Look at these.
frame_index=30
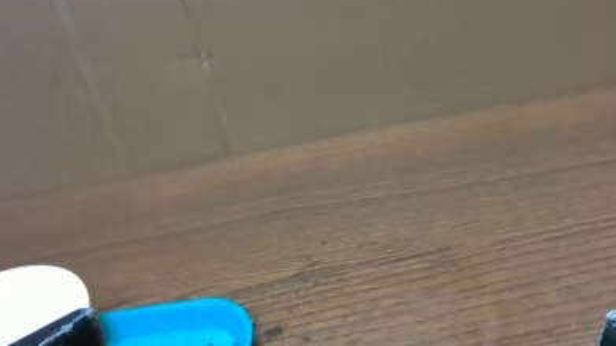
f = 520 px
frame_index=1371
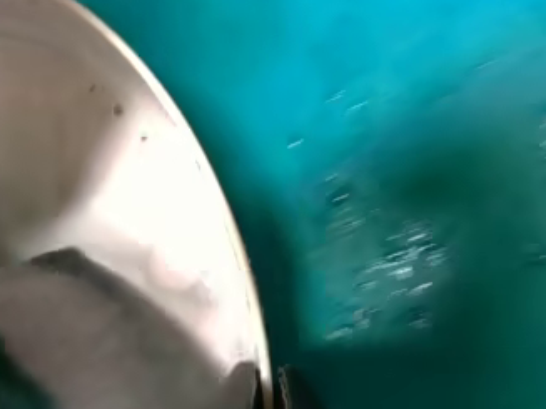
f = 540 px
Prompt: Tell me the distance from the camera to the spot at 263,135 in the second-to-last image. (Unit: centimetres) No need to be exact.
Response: About 64 cm.

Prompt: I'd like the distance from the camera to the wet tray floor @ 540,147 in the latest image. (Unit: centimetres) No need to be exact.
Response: About 9 cm.

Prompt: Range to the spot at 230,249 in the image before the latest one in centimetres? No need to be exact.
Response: About 47 cm.

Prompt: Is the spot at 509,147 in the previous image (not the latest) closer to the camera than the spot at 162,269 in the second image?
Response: No.

